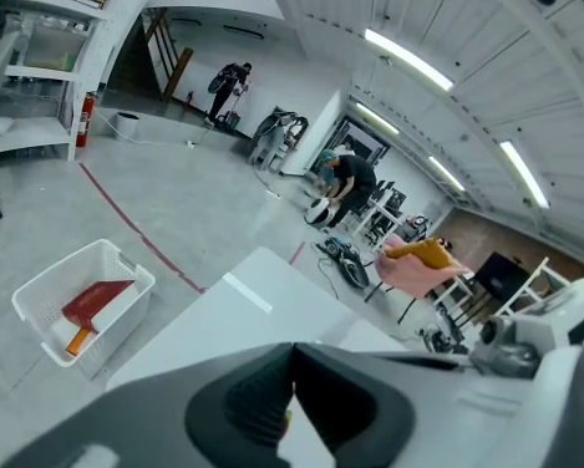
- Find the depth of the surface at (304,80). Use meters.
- 3.55 m.
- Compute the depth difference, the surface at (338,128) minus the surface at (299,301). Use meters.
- 4.74 m.
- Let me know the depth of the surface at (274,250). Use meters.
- 1.44 m.
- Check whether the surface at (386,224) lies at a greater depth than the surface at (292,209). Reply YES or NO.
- YES.
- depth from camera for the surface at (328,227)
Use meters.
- 2.78 m.
